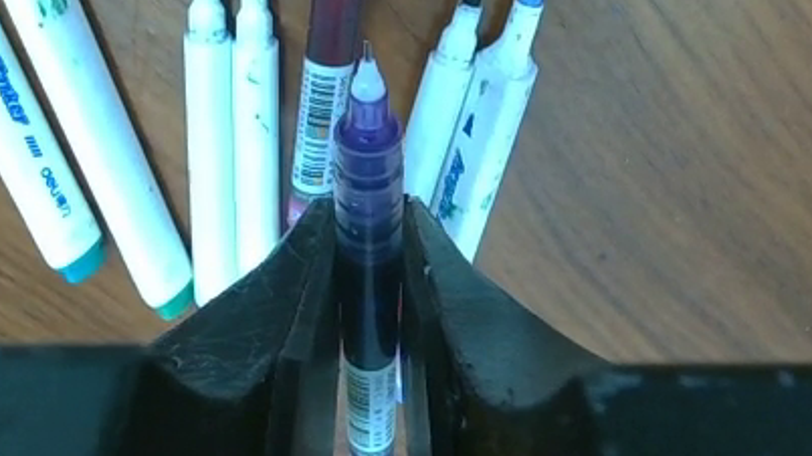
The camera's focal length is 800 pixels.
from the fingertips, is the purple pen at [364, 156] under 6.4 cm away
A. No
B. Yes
B. Yes
